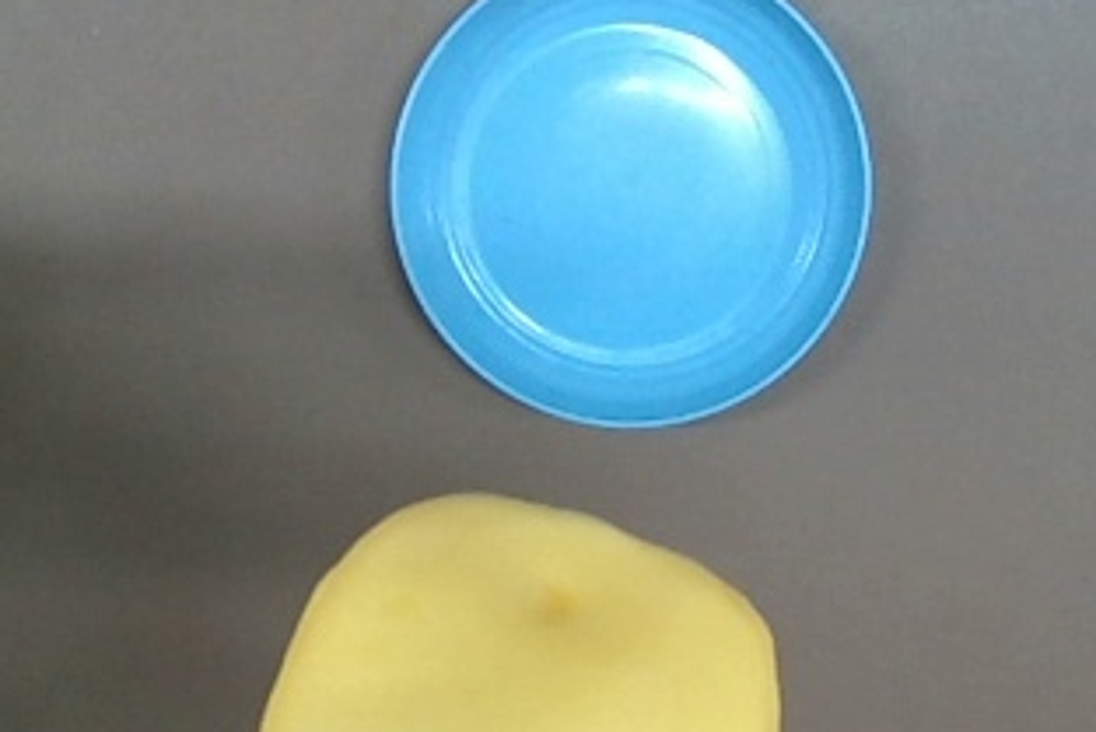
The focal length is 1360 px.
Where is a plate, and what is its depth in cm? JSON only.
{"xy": [632, 148], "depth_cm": 56.7}
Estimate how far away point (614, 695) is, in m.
0.128
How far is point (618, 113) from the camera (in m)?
0.564
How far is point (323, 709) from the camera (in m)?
0.126
